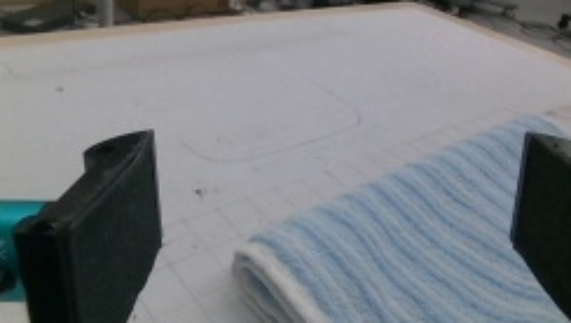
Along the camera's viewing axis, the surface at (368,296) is 21.7 cm out.
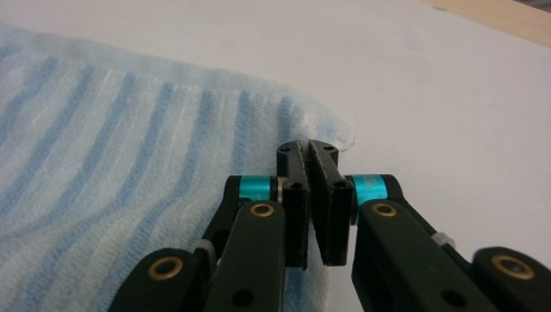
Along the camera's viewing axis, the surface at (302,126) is 10.9 cm out.
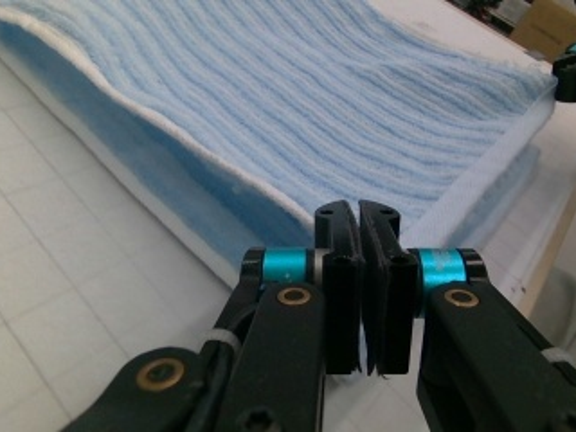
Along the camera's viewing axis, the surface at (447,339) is 6.3 cm out.
